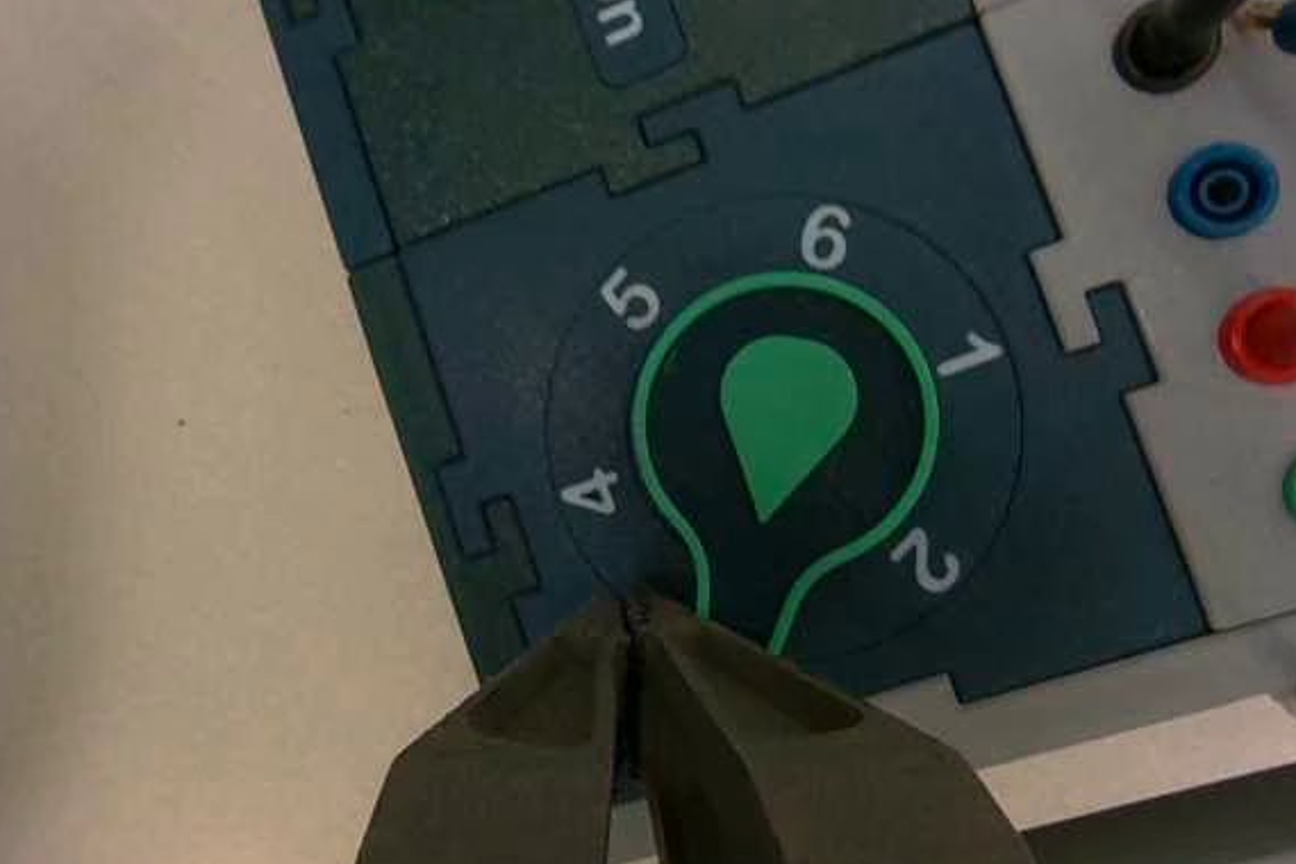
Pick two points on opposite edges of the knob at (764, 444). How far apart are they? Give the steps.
Actual span ≈ 4.5 cm
Edges: (677, 536), (893, 311)
Span in pixels = √((893 - 677)² + (536 - 311)²) = 312 px
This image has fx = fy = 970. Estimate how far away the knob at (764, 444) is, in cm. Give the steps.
Depth = focal length · actual span / span in pixels = 970 · 4.5 / 312 = 14.0 cm
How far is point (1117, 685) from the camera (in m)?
0.142
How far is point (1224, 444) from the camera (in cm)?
13.9
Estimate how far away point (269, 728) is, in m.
0.262
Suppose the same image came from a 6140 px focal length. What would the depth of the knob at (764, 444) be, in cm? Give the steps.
Depth = focal length · actual span / span in pixels = 6140 · 4.5 / 312 = 88.6 cm
